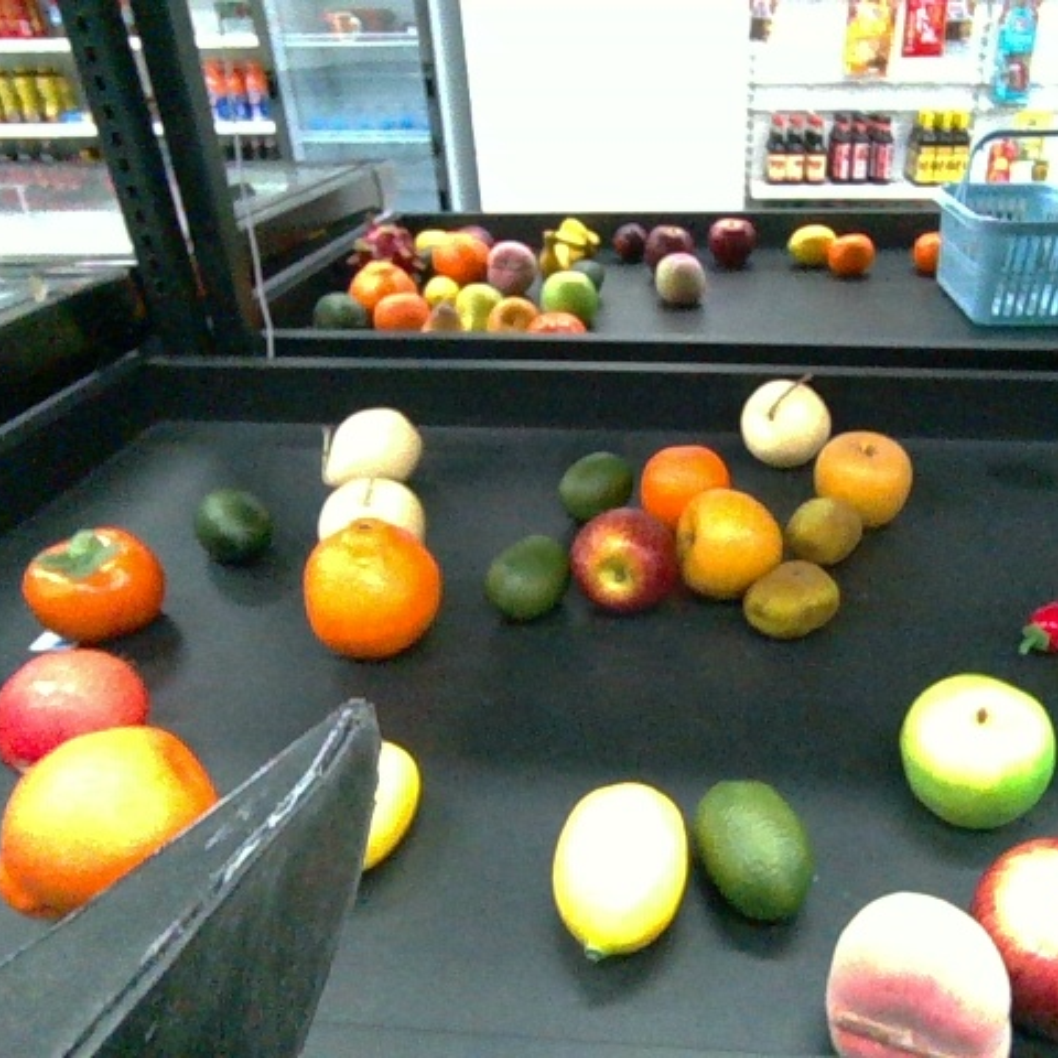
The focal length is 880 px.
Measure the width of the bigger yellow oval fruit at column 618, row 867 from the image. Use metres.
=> about 0.071 metres
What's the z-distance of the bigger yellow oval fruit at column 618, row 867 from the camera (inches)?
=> about 17.3 inches
